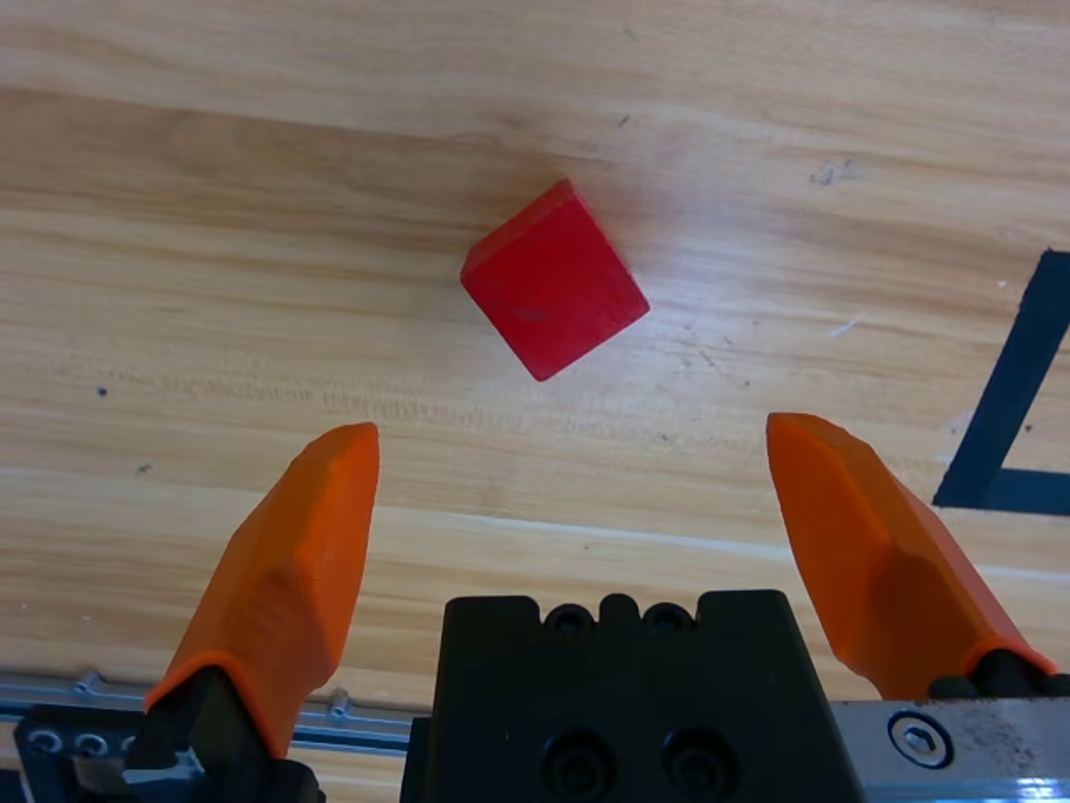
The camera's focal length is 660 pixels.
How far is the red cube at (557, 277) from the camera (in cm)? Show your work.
Physical size ≈ 4.0 cm
Endpoints: (491, 322), (610, 242)
Size in pixels = √((610 - 491)² + (322 - 242)²) = 143 px
Distance = focal length · physical size / size in pixels = 660 · 4.0 / 143 = 18.5 cm
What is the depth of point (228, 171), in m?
0.210
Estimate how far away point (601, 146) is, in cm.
20.6
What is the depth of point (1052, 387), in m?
0.240
